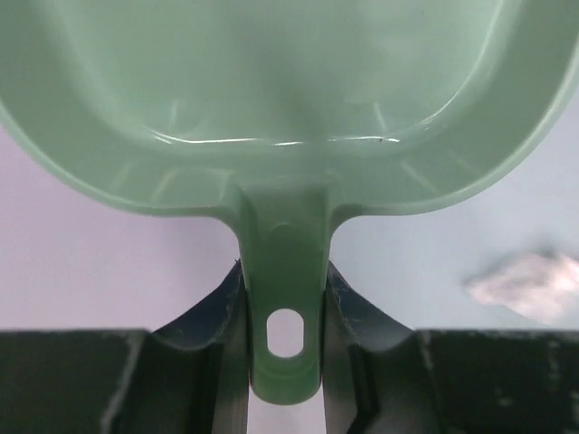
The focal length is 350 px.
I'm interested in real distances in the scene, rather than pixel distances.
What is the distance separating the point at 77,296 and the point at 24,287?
1.88 inches

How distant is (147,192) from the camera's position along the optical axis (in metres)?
0.100

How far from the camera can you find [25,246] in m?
0.371

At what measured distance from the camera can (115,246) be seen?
0.427 metres

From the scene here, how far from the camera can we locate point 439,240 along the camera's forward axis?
1.442 feet

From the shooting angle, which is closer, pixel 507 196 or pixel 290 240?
pixel 290 240

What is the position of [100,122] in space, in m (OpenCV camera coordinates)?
(-0.058, -0.030, 0.106)

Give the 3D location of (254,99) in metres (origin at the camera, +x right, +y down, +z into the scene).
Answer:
(-0.012, -0.038, 0.110)

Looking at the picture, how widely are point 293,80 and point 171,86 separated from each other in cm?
3.8

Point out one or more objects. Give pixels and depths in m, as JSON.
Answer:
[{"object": "dustpan handle", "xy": [282, 289], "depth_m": 0.106}]

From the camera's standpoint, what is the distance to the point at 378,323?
3.22 inches

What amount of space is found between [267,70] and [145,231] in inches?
15.77

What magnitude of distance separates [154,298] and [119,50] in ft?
1.239

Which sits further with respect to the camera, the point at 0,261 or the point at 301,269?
the point at 0,261

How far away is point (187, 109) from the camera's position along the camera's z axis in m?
0.111

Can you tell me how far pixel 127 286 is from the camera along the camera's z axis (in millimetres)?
418

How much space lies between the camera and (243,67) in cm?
10.7
